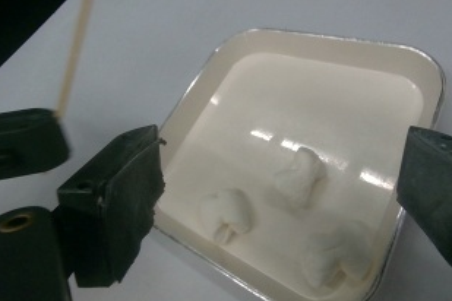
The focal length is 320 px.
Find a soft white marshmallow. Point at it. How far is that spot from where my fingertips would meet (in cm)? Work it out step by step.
Where the fingertips would meet: at (273, 147), depth ≈ 11.2 cm
Soft white marshmallow: at (224, 205), depth ≈ 16.8 cm
Ahead = object depth − fingertip depth = 16.8 − 11.2 = 5.6 cm
Right of the fingertips ≈ -2.1 cm
Down from the fingertips ≈ 3.4 cm
Distance = √(ahead² + right² + down²) = √(5.6² + (-2.1)² + 3.4²) = 6.9 cm
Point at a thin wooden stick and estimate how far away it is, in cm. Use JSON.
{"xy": [65, 97], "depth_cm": 31.0}
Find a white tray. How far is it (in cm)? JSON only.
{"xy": [293, 89], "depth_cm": 21.1}
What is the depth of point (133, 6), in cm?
36.0
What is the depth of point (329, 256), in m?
0.145
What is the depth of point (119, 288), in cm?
18.2
